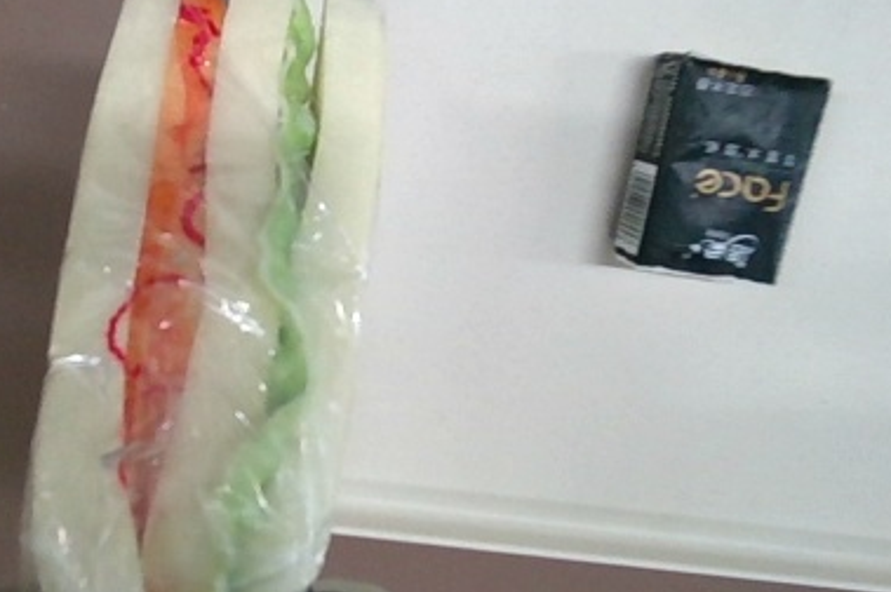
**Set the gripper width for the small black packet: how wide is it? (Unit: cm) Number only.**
5.5

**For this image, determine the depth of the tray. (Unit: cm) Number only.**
35.7

